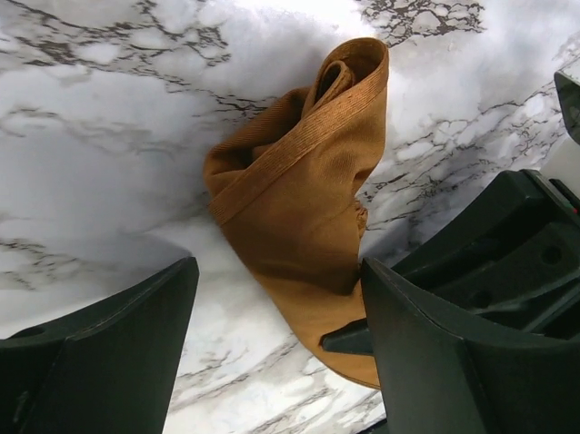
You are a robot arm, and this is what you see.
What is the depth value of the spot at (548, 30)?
18.5 cm.
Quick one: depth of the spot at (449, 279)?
17.8 cm.
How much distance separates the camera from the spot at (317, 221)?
12.5 cm.
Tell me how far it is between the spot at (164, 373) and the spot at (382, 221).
13.6 cm.
